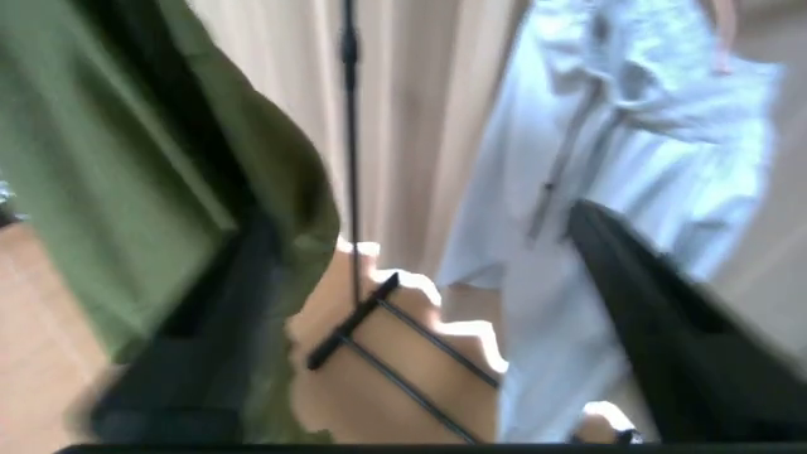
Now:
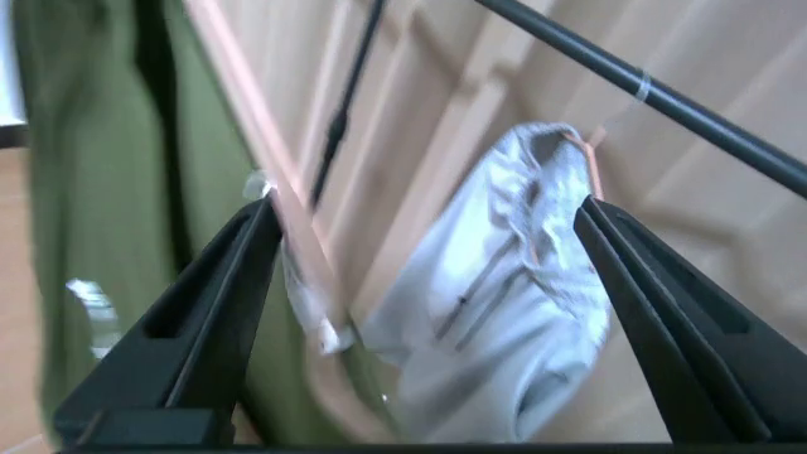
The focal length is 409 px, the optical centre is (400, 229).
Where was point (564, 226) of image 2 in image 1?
[659, 45]
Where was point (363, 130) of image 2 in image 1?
[379, 48]
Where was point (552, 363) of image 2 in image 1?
[698, 212]
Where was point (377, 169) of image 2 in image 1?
[407, 86]
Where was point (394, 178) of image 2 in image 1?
[427, 89]
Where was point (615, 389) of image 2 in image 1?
[753, 240]
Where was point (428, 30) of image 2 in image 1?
out of view
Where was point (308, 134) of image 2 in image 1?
[324, 78]
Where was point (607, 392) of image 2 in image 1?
[741, 248]
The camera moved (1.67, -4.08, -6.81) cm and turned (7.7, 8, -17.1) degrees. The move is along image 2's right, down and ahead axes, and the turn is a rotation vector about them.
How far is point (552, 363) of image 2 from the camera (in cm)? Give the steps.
Same point in image 1: (698, 212)
Lens distortion: small
Corrected for the turn = (698, 212) rotated by (-7.7, -8, 17.1) degrees = (608, 340)
Parallax in x = 608 − 552 = 56 px
Pixels from centre = 608 − 400 = 208 px
Depth = (focal length × move right − pixels from centre × move ahead) / parallax = (409 × 1.67 − 208 × (-6.81)) / 56 = (683.03 − (-1416.48)) / 56 = 2099.51 / 56 = 37.5 cm
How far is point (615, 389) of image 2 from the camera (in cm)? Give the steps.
Same point in image 1: (753, 240)
Lens distortion: small
Corrected for the turn = (753, 240) rotated by (-7.7, -8, 17.1) degrees = (648, 379)
Parallax in x = 648 − 615 = 33 px
Pixels from centre = 648 − 400 = 248 px
Depth = (focal length × move right − pixels from centre × move ahead) / parallax = (409 × 1.67 − 248 × (-6.81)) / 33 = (683.03 − (-1688.88)) / 33 = 2371.91 / 33 = 71.9 cm
